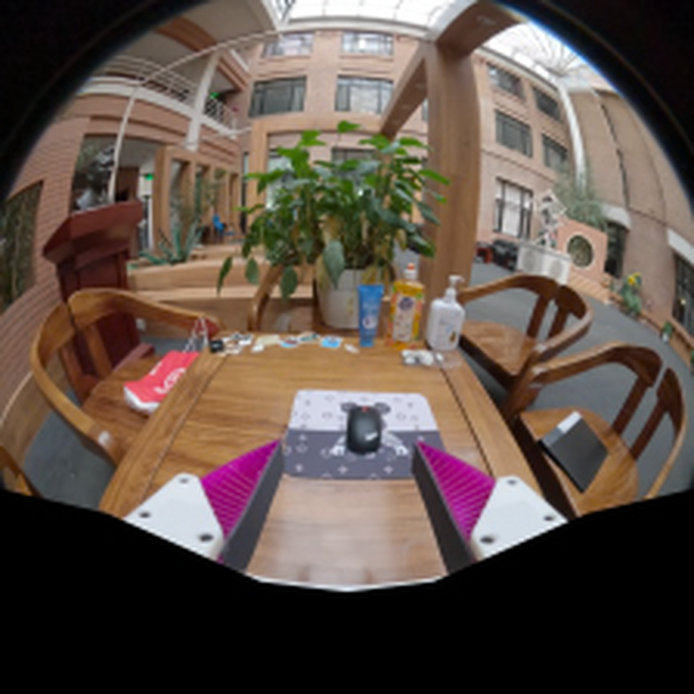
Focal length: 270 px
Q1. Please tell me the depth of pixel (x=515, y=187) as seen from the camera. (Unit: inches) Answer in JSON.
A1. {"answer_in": 207.1}

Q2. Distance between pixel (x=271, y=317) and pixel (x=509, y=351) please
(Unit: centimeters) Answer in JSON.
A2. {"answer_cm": 134.8}

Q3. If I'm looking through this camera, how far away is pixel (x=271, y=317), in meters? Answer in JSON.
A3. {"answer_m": 1.630}

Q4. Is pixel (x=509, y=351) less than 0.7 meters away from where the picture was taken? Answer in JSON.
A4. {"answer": false}

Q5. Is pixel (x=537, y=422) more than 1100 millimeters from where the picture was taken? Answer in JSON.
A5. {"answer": false}

